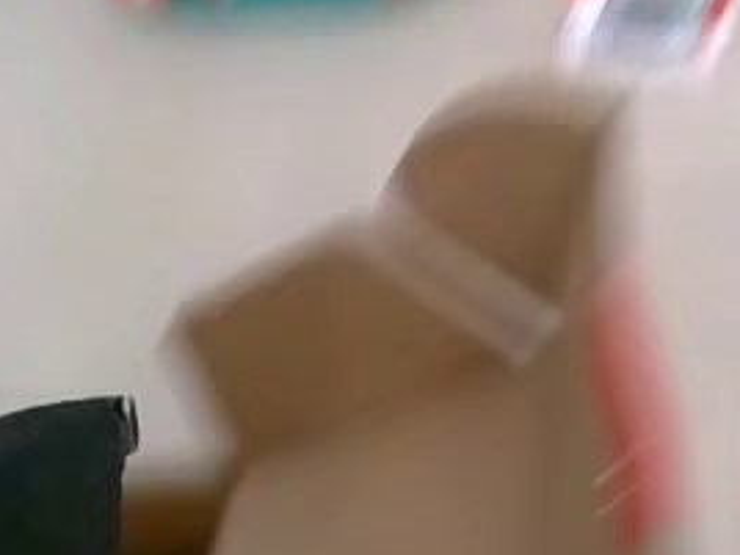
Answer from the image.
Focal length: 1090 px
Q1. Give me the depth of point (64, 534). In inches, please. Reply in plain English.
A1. Seen from the camera, point (64, 534) lies at a depth of 3.4in.

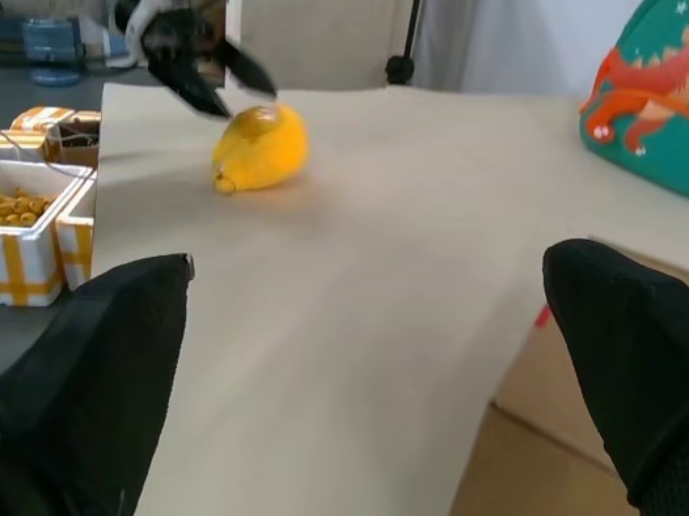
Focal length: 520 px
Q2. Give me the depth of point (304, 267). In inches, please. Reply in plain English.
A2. Seen from the camera, point (304, 267) lies at a depth of 13.8in.

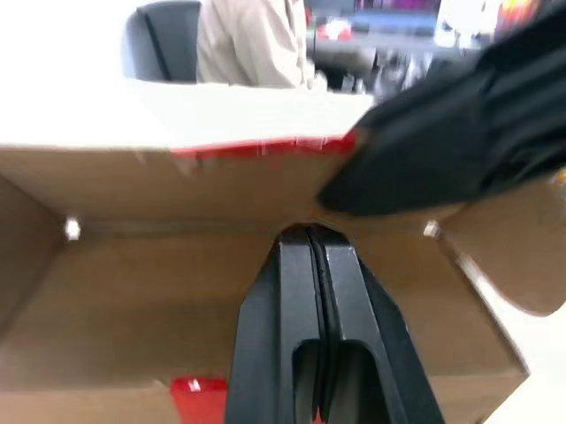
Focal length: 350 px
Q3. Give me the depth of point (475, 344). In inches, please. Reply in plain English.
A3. Seen from the camera, point (475, 344) lies at a depth of 4.3in.

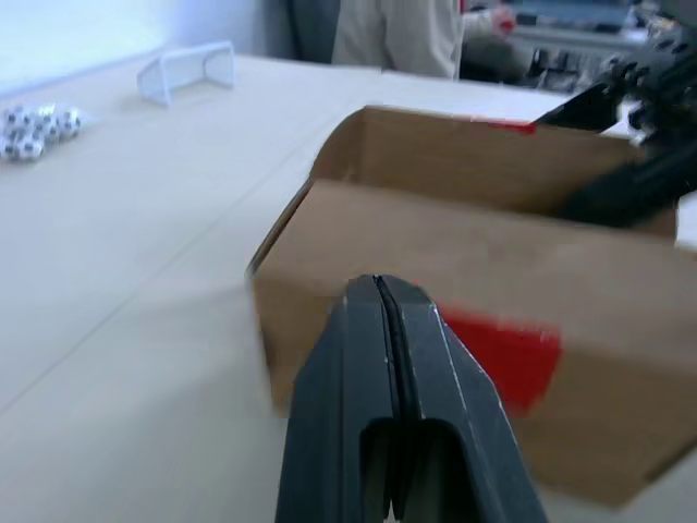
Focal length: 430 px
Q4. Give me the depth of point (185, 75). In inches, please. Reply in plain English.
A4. Seen from the camera, point (185, 75) lies at a depth of 23.3in.

